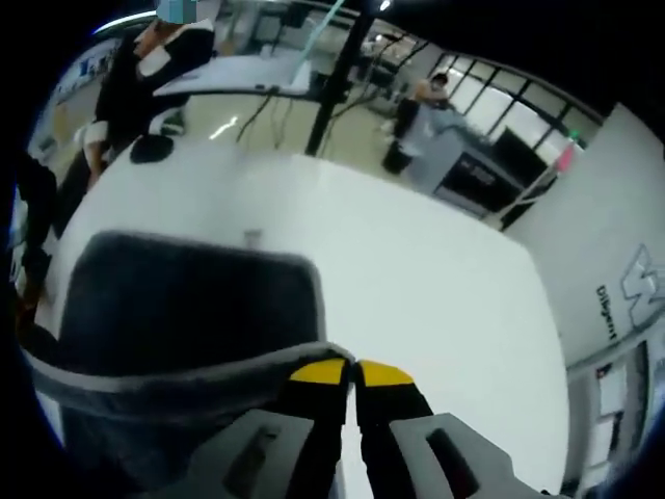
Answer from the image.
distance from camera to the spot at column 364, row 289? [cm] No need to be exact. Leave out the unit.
26
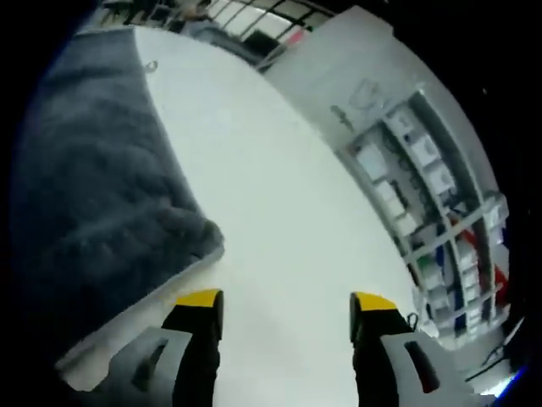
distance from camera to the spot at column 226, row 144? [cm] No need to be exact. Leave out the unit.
23
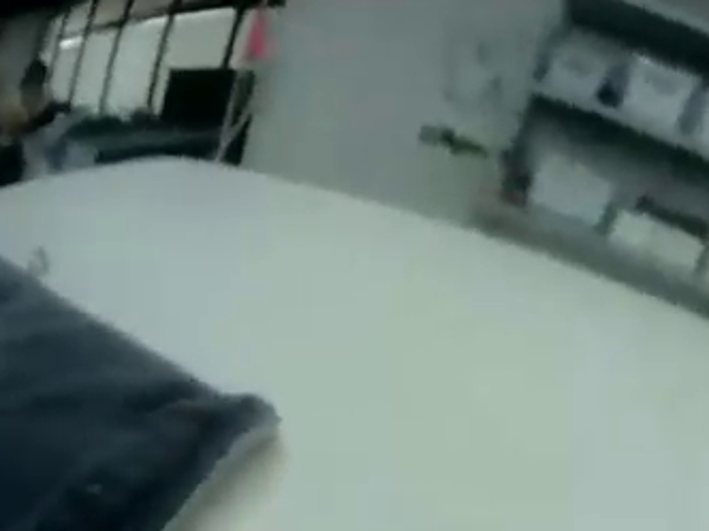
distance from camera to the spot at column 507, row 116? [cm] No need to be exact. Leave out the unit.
237
